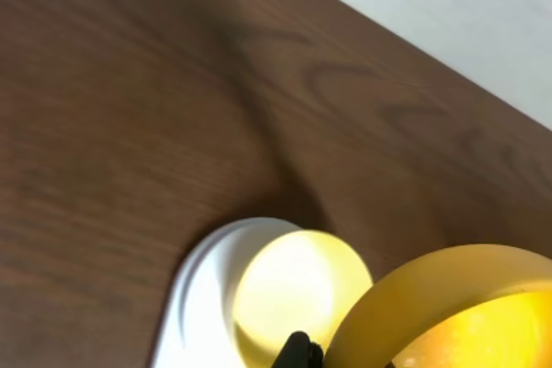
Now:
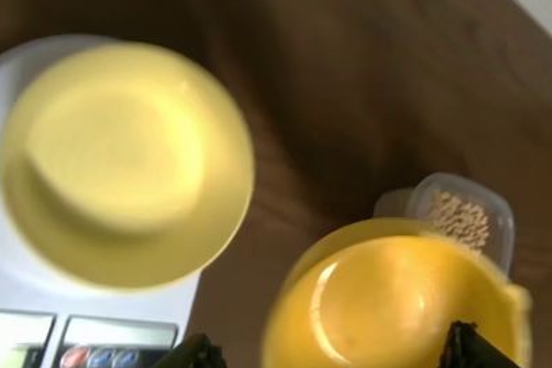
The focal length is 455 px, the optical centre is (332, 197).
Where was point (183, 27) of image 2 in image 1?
[305, 197]
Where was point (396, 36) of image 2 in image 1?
[452, 175]
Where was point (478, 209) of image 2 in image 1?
hidden
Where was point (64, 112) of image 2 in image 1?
[251, 276]
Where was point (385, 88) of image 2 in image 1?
[448, 217]
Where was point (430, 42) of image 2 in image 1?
[478, 174]
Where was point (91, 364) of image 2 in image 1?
out of view
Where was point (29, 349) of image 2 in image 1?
out of view
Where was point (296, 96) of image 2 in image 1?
[383, 235]
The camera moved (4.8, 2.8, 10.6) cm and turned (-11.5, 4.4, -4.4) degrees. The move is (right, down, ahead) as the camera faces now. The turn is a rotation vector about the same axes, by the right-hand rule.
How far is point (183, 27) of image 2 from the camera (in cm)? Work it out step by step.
In image 1: (305, 197)
Lens distortion: small
Corrected for the turn = (305, 197) rotated by (11.5, -4.4, 4.4) degrees = (272, 101)
Disparity in x = 272 - 183 = 89 px
Pixels from centre = 272 - 332 = -60 px
Depth = (focal length · move right - pixels from centre · move ahead) / disparity = (455 · 4.8 - (-60) · 10.6) / 89 = (2184 - (-636)) / 89 = 2820 / 89 = 31.7 cm
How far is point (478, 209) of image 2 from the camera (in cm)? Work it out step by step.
In image 1: hidden, so can't triangulate
Depth by eye ≈ 46.4 cm
